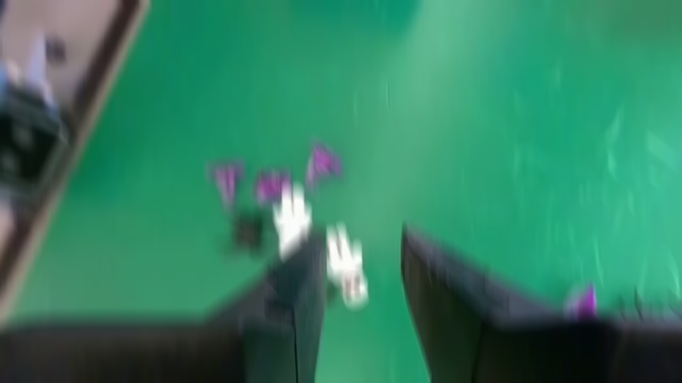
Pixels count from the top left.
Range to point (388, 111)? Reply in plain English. The camera is 19.7 cm from point (388, 111).
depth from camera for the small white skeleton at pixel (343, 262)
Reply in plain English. Maybe 17.6 cm.
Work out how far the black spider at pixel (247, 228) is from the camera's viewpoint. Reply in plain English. It's about 19.0 cm away.
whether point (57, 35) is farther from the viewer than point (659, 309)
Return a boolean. true
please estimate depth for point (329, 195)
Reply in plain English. 18.9 cm from the camera.
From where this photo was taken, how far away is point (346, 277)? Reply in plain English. Maybe 17.5 cm.
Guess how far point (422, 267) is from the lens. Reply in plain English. That's 8.5 cm.
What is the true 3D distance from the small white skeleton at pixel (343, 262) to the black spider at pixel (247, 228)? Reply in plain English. It comes to 5.6 cm.
